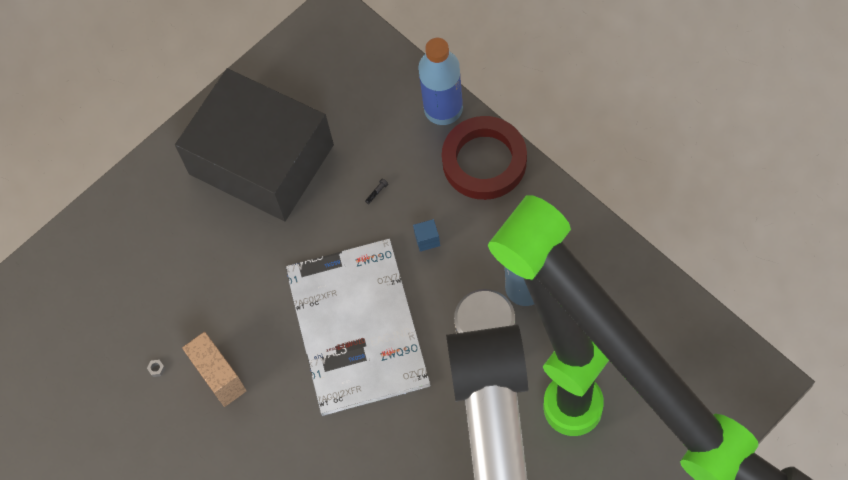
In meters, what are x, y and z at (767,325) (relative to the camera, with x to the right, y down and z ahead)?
(0.667, 0.166, 2.728)

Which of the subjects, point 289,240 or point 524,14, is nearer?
point 289,240

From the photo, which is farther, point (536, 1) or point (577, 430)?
point (536, 1)

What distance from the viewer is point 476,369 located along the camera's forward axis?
106.3 centimetres

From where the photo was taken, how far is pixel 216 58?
9.994 feet

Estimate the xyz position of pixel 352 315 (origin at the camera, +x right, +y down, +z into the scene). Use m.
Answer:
(-0.093, 0.098, 1.822)

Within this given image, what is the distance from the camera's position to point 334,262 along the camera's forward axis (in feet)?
6.080

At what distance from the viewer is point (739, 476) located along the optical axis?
1.438 metres

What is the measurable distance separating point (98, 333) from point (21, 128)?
4.231 feet

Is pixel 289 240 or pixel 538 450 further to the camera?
pixel 289 240

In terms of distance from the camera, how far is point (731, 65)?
9.707 ft

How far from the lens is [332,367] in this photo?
1.796m

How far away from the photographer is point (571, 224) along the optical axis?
6.126 ft

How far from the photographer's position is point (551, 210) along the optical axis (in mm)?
1357

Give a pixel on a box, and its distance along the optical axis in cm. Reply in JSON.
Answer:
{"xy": [214, 369], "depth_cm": 175.0}

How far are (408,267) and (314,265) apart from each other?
12.4cm

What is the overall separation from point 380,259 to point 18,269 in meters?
0.491

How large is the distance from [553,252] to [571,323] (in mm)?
148
